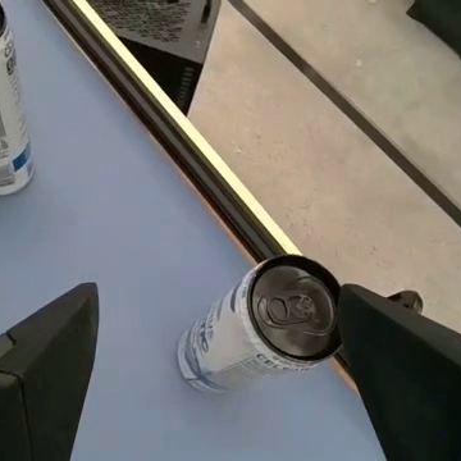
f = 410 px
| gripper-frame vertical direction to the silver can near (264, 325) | down |
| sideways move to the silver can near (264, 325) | right by 2.6cm |
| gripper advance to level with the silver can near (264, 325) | 7.2cm |
